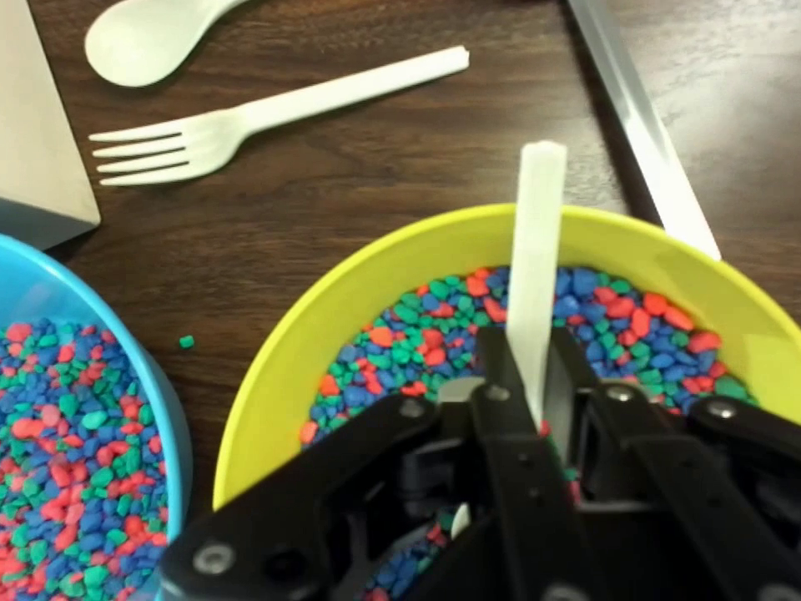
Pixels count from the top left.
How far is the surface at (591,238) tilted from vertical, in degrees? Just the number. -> 23
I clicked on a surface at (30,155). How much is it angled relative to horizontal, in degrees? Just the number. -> 89
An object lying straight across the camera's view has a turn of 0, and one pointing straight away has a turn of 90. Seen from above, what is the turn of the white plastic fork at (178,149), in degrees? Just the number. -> 11
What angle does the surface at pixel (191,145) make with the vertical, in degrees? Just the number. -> 87
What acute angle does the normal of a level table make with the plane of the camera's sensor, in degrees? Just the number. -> 81
